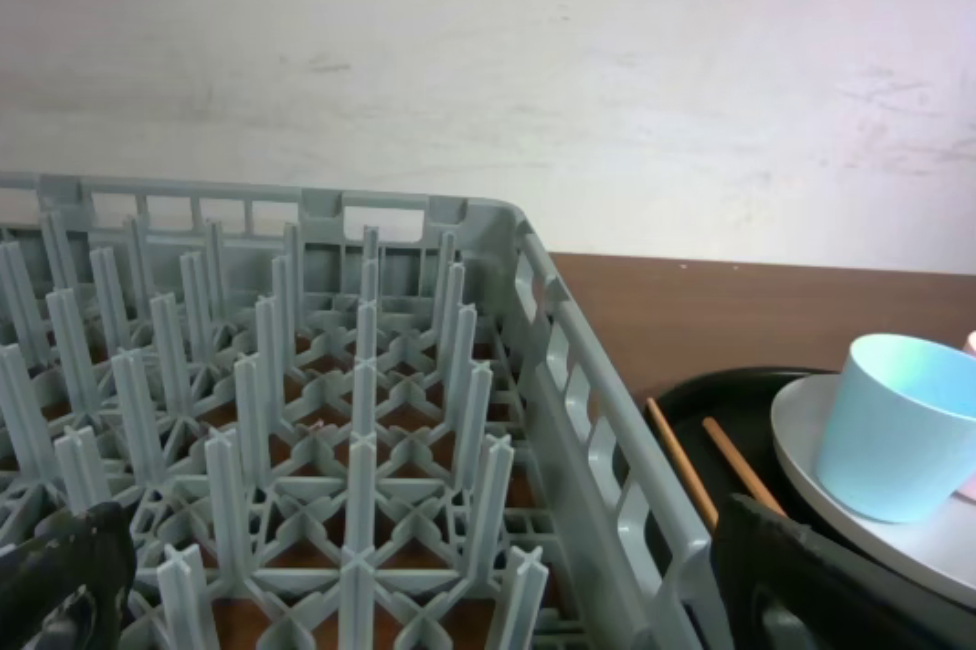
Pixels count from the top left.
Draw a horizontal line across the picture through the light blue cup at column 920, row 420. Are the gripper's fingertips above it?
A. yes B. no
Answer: B.
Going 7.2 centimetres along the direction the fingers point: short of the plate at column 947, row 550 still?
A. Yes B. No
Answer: A.
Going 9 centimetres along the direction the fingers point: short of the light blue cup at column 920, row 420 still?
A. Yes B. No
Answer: A.
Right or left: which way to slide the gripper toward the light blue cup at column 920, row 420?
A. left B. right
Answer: B.
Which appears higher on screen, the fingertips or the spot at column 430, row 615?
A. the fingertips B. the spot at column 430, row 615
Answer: A.
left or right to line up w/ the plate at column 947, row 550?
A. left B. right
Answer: B.
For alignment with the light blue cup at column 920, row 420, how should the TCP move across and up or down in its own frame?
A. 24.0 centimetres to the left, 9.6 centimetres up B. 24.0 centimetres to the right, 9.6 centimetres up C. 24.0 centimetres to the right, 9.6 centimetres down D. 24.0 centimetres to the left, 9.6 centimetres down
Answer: C.
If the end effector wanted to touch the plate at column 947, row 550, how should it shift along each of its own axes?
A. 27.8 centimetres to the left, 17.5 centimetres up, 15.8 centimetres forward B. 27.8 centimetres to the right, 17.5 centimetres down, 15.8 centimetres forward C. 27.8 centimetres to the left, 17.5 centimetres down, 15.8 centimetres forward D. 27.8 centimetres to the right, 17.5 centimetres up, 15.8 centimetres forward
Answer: B.
